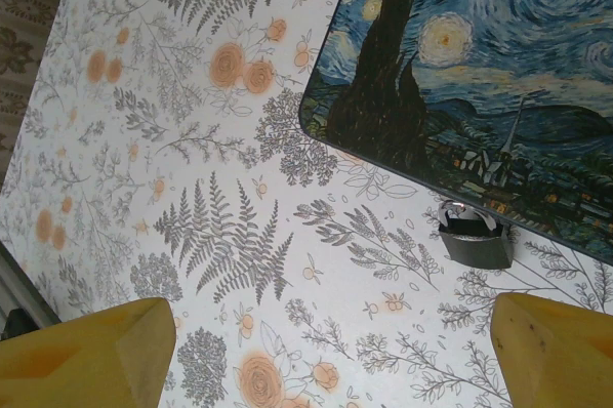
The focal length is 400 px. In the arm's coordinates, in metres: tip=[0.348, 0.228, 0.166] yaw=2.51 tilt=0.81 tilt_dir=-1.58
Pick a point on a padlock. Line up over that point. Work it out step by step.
Padlock: at (476, 238)
Where the gripper would land: (470, 270)
Error right in the picture ≈ 0.009 m
Error up in the picture ≈ 0.016 m
Picture right, in the arm's axes = (cos(yaw), sin(yaw)) = (cos(2.51), sin(2.51)) = (-0.807, 0.590)
Picture up, in the arm's axes = (-sin(yaw), cos(yaw)) = (-0.590, -0.807)
Move = error right · picture right + error up · picture up = 0.009 · (-0.807, 0.590) + 0.016 · (-0.590, -0.807) = (-0.017, -0.008) m
New position = tip + move = (0.348, 0.228) + (-0.017, -0.008) = (0.331, 0.220) m
Length of the move = √((-0.017)² + (-0.008)²) = 0.019 m
Lined up before the move (within 0.02 m)? 0.019 < 0.02, so yes
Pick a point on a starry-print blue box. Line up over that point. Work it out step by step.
Starry-print blue box: at (509, 49)
Where the gripper would land: (470, 270)
Error right in the picture ≈ 0.037 m
Error up in the picture ≈ 0.088 m
Picture right, in the arm's axes = (cos(yaw), sin(yaw)) = (cos(2.51), sin(2.51)) = (-0.807, 0.590)
Picture up, in the arm's axes = (-sin(yaw), cos(yaw)) = (-0.590, -0.807)
Move = error right · picture right + error up · picture up = 0.037 · (-0.807, 0.590) + 0.088 · (-0.590, -0.807) = (-0.082, -0.049) m
New position = tip + move = (0.348, 0.228) + (-0.082, -0.049) = (0.266, 0.179) m
Length of the move = √((-0.082)² + (-0.049)²) = 0.096 m
Lined up before the move (within 0.02 m)? 0.096 ≥ 0.02, so no
